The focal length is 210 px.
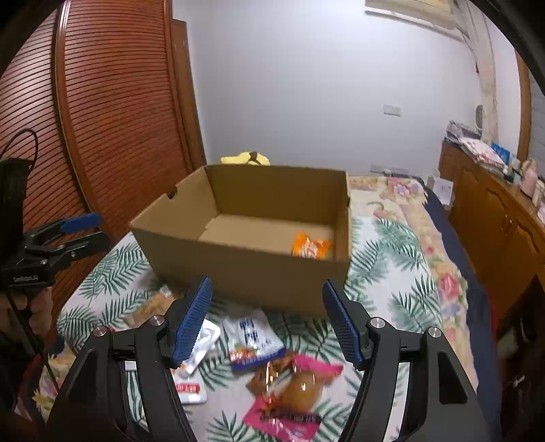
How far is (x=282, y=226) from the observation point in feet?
1.47

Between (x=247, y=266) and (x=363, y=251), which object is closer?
(x=247, y=266)

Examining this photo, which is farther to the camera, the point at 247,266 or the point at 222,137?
the point at 222,137

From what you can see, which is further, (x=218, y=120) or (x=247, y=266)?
(x=218, y=120)

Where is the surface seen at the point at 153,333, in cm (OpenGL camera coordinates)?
(-4.4, -4.2, -6.4)

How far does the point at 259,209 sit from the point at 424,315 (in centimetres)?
39.2

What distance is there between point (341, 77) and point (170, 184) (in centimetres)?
167.8

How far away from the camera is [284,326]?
0.26 m

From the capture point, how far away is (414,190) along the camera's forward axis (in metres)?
1.05

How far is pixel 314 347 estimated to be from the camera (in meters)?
0.23

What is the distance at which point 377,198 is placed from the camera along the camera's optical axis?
1043 mm

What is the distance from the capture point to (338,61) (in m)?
1.36

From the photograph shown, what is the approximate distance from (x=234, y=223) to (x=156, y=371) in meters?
0.43

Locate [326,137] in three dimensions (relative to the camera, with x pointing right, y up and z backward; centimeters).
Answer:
(57.7, 85.2, -184.8)

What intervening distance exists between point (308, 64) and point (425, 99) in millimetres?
1150

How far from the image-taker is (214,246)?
8.82 inches

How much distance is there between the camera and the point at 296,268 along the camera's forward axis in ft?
0.68
